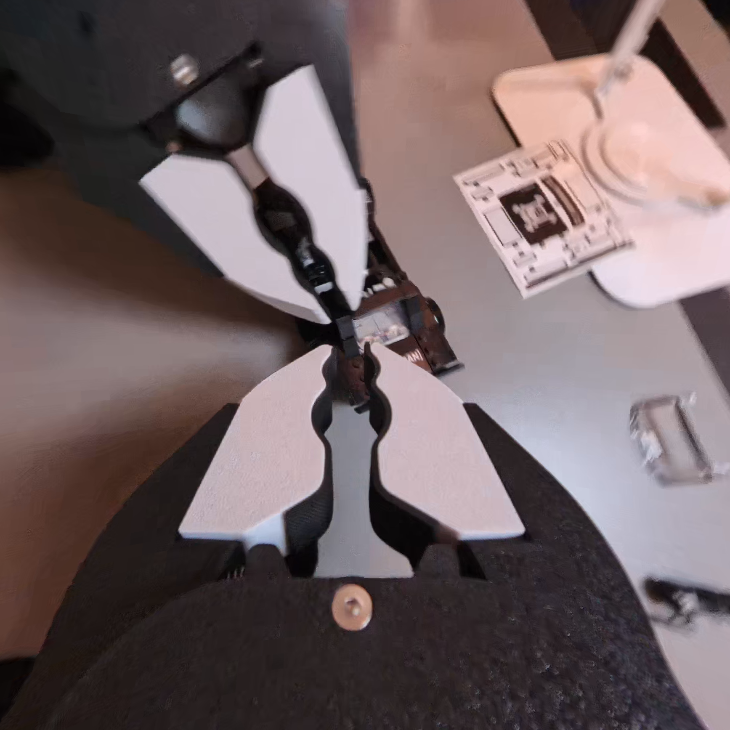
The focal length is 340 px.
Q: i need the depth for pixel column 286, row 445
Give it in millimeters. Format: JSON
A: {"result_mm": 81}
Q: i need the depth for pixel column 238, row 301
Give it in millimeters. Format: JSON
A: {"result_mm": 211}
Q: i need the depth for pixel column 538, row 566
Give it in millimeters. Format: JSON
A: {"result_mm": 59}
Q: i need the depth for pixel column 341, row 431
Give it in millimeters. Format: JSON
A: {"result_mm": 196}
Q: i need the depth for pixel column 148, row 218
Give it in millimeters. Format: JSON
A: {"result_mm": 115}
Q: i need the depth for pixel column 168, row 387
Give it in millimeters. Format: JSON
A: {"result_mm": 190}
